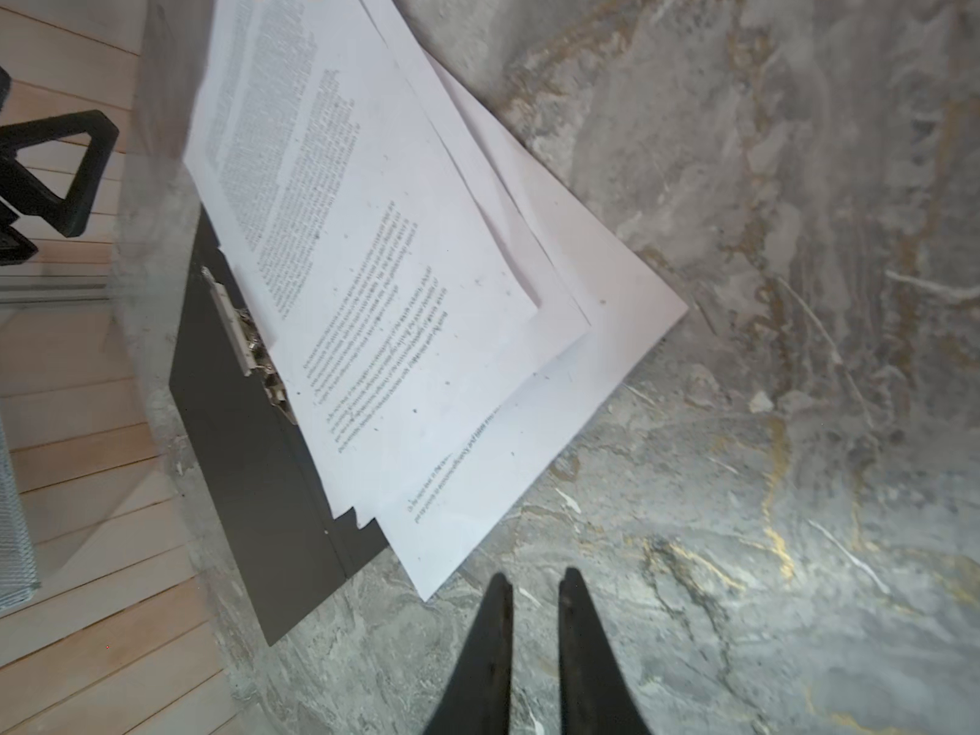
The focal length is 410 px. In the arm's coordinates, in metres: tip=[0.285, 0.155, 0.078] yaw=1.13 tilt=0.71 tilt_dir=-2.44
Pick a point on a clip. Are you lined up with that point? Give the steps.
Clip: at (242, 331)
Where the gripper would land if lowered straight down: (641, 481)
Offset right in the picture ≈ -0.315 m
Offset up in the picture ≈ 0.028 m
Picture right, in the arm's axes = (cos(yaw), sin(yaw)) = (cos(1.13), sin(1.13)) = (0.427, 0.904)
Picture up, in the arm's axes = (-sin(yaw), cos(yaw)) = (-0.904, 0.427)
Move = offset right · picture right + offset up · picture up = -0.315 · (0.427, 0.904) + 0.028 · (-0.904, 0.427) = (-0.160, -0.273) m
Goal = tip + move = (0.285, 0.155) + (-0.160, -0.273) = (0.125, -0.118) m
Distance to move = √((-0.160)² + (-0.273)²) = 0.316 m
Lined up (within 0.02 m)? 0.316 ≥ 0.02, so no
